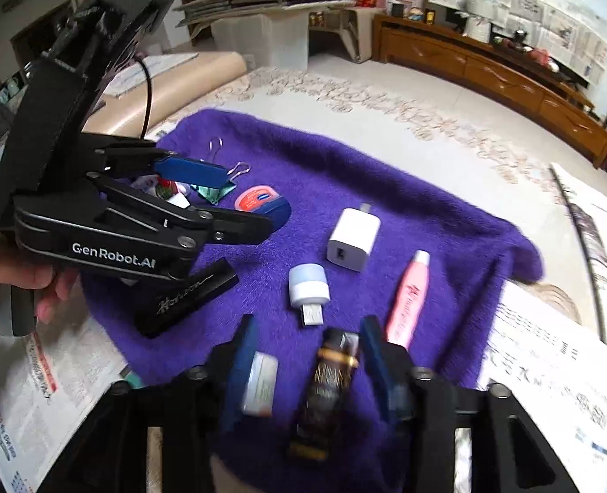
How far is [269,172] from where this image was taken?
242 millimetres

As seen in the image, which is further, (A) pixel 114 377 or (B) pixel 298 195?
(B) pixel 298 195

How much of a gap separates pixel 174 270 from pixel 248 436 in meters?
0.101

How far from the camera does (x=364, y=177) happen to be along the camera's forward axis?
0.668 ft

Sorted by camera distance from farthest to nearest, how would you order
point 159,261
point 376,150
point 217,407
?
point 376,150 > point 159,261 > point 217,407

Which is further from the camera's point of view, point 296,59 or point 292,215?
point 296,59

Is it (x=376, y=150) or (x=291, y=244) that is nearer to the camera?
(x=291, y=244)

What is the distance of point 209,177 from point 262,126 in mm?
84

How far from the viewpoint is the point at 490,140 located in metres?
0.278

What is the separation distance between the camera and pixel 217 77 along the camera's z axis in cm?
39.4

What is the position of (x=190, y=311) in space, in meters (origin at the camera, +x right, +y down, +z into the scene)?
(-0.074, 0.042, 0.164)

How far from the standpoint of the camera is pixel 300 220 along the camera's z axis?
205 mm

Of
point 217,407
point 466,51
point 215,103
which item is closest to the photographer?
point 217,407

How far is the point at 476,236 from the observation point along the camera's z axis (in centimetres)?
16.1

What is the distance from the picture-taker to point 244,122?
0.249 metres

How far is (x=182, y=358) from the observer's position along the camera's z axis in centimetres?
15.0

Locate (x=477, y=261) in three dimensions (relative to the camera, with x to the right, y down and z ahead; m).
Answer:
(0.115, 0.009, 0.153)

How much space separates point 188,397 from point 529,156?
43.2 cm

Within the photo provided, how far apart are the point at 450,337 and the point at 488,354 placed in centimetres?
4.0

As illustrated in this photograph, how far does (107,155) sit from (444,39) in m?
1.957

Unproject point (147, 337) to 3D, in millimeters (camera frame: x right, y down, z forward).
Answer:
(-105, 61, 153)

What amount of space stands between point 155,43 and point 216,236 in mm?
3798

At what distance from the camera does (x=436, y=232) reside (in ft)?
0.599
